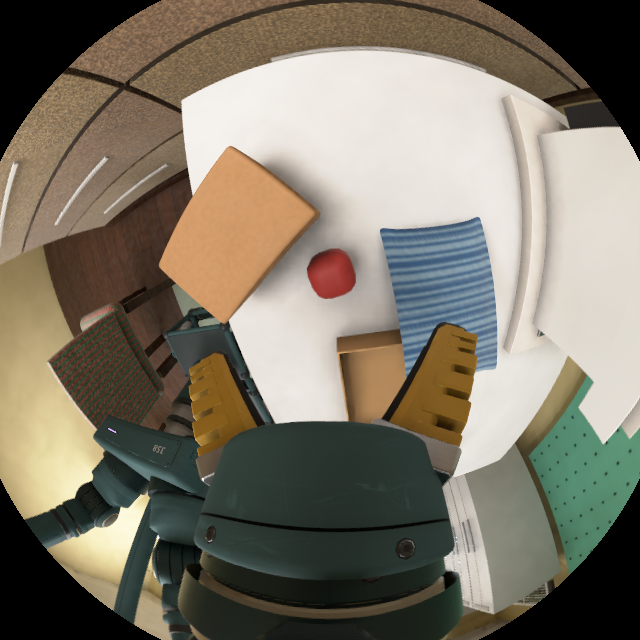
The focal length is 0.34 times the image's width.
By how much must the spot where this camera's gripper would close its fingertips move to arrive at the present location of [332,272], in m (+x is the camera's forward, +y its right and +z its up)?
(0.092, 0.007, 0.069)

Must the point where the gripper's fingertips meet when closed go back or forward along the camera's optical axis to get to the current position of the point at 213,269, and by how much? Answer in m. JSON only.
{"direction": "forward", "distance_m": 0.059}

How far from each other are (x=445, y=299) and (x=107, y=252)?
1.905 metres

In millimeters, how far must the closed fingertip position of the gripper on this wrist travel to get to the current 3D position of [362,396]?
274

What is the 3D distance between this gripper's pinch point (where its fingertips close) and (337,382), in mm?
247

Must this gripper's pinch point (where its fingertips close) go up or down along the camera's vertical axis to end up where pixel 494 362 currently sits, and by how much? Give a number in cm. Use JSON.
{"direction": "down", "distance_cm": 4.0}

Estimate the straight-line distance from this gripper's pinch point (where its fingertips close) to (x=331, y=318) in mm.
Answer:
179

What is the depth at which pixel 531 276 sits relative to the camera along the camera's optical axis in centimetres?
21.4

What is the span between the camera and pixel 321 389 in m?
0.357

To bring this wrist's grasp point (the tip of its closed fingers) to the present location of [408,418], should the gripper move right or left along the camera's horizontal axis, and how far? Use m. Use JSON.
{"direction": "right", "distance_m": 0.021}

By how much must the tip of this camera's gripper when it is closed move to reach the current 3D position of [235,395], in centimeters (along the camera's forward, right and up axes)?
(-3.7, -4.0, -0.8)

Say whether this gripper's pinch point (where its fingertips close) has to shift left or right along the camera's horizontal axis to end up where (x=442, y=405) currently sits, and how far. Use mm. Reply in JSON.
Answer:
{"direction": "right", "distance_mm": 33}

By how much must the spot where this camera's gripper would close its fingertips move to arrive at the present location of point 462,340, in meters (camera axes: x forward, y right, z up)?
(-0.032, 0.061, 0.013)

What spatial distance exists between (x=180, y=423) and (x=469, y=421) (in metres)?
0.759

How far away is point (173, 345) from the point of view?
645 mm

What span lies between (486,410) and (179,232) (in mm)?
666

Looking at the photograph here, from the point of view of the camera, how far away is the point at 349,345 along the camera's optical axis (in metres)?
0.281

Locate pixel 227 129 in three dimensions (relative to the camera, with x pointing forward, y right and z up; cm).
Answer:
(17.7, -11.6, 23.9)

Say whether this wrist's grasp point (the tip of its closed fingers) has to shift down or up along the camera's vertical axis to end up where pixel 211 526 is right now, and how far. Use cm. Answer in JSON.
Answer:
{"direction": "down", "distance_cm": 1.7}

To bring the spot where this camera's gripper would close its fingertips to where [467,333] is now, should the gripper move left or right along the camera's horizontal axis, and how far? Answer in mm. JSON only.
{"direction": "right", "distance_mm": 64}
